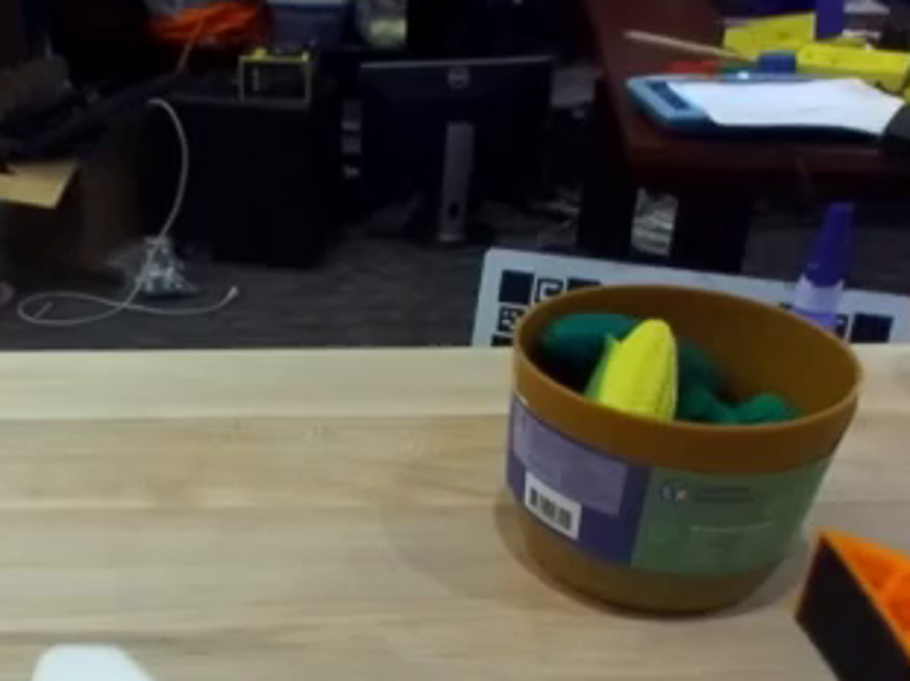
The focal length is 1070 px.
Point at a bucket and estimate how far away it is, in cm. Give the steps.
Position in the image: (667, 503)
Edge pixels: (509, 440), (828, 458)
Size in the image = sqrt((828 - 509)**2 + (458 - 440)**2) = 320 px
True size ~ 12.3 cm
Depth = focal length * true size / size in the image = 1070 * 12.3 / 320 = 41.1 cm
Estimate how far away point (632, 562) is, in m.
0.44
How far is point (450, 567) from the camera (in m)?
0.49
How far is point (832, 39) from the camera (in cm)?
179.7
